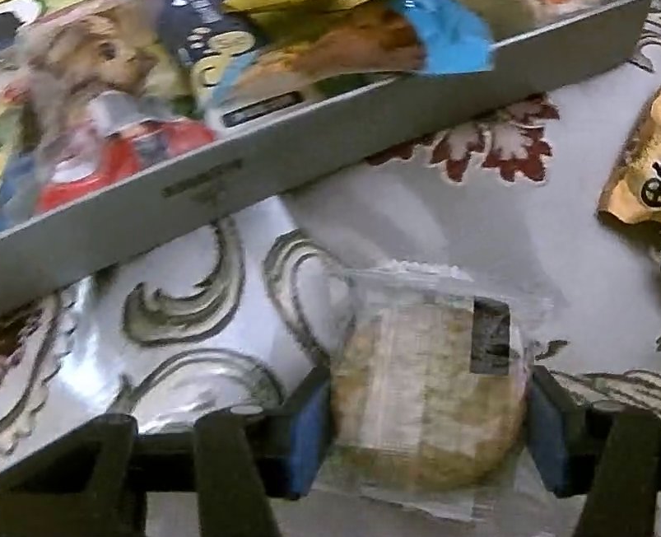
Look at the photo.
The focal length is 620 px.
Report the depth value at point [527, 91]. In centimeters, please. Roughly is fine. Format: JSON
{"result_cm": 21}
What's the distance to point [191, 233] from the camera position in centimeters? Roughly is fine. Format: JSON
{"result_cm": 18}
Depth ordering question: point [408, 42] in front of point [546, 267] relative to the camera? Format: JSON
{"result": true}
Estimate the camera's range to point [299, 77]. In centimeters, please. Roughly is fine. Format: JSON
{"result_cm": 18}
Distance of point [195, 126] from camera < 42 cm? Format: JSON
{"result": true}
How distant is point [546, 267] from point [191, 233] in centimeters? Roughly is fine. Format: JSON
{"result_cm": 11}
